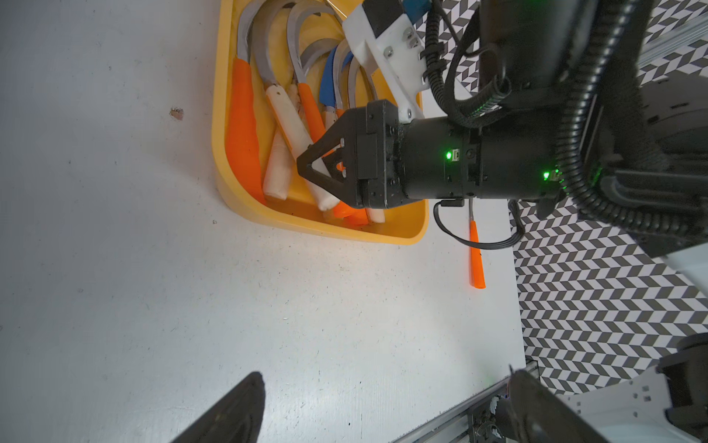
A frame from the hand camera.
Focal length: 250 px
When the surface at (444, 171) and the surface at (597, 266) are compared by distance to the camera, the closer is the surface at (444, 171).
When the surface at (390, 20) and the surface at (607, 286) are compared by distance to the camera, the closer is the surface at (390, 20).
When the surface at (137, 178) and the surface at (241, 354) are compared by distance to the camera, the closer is the surface at (137, 178).
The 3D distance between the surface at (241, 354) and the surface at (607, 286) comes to 79.6 cm.
